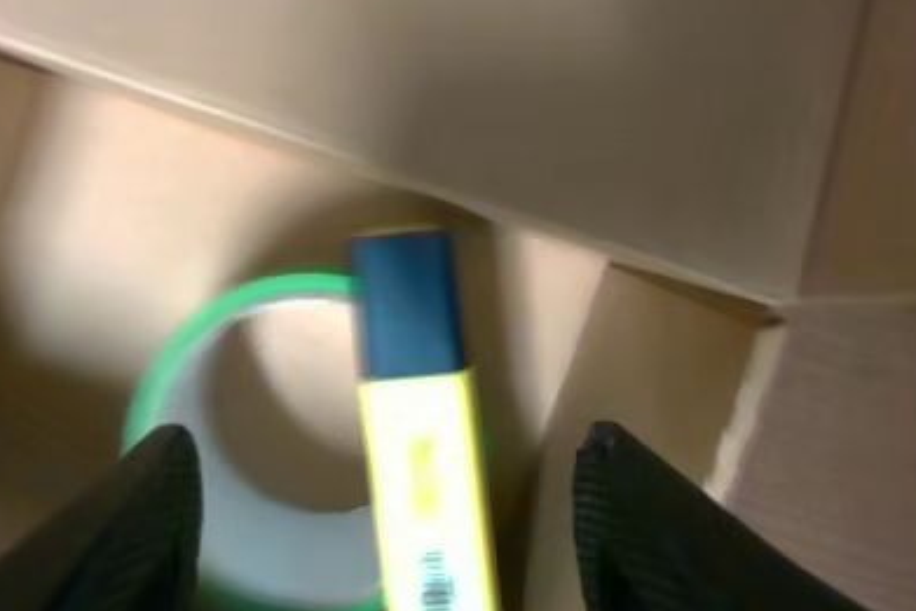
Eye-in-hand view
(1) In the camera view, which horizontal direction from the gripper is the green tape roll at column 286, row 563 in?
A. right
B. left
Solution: B. left
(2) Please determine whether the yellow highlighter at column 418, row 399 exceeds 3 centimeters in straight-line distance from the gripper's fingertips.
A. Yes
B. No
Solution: A. Yes
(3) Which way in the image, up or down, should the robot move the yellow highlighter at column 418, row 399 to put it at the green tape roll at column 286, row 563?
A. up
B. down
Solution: B. down
